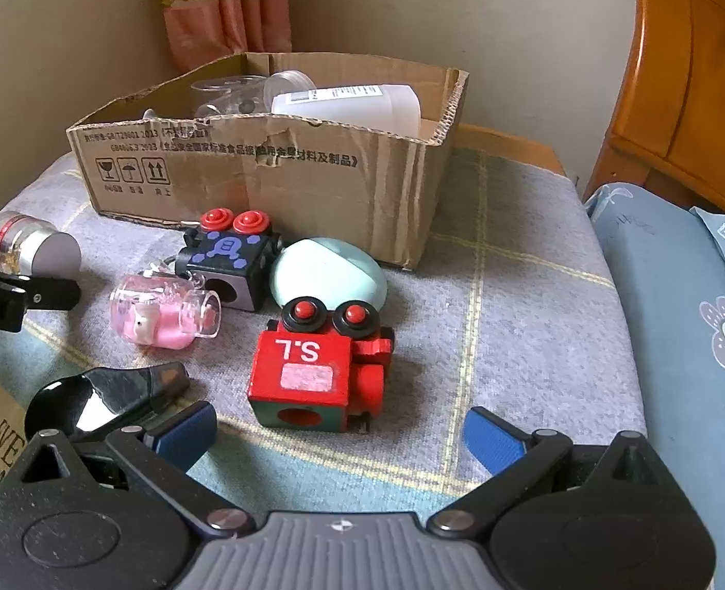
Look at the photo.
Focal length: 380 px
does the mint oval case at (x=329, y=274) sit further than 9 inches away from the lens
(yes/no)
no

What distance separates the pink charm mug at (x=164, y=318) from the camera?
Estimated at 6.0 inches.

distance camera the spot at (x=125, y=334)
I'd say 6.1 inches.

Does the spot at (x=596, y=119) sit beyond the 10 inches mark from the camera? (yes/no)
yes

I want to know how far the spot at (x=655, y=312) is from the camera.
It's about 14.2 inches away.

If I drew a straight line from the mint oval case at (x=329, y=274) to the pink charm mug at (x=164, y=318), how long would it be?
Somewhere around 3.1 inches.

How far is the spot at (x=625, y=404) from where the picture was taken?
Its depth is about 6.2 inches.

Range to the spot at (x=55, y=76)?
Depth: 15.8 inches.

